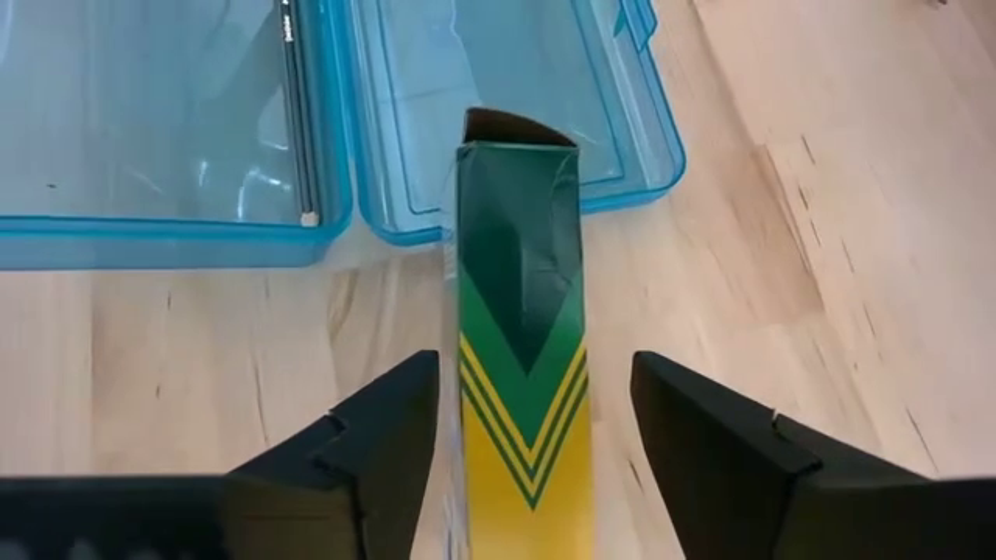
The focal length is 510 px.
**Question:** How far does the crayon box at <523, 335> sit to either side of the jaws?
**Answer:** left 0.5 cm

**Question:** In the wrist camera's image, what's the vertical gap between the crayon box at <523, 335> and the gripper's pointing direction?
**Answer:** up 1.4 cm

